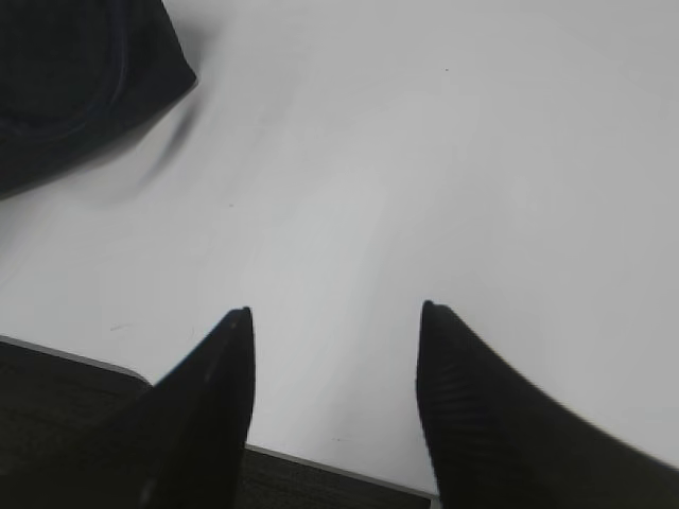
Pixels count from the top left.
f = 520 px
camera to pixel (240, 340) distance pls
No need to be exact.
10cm
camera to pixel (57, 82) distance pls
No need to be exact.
38cm
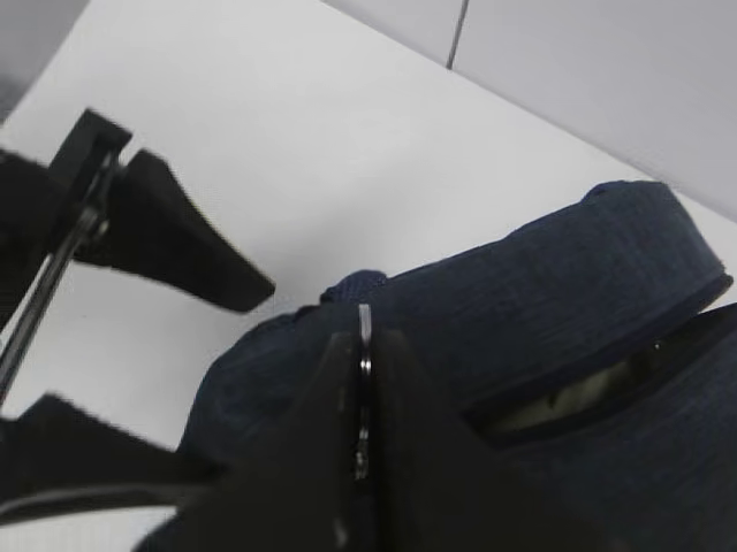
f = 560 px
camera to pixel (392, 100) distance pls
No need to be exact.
53cm
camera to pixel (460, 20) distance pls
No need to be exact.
55cm
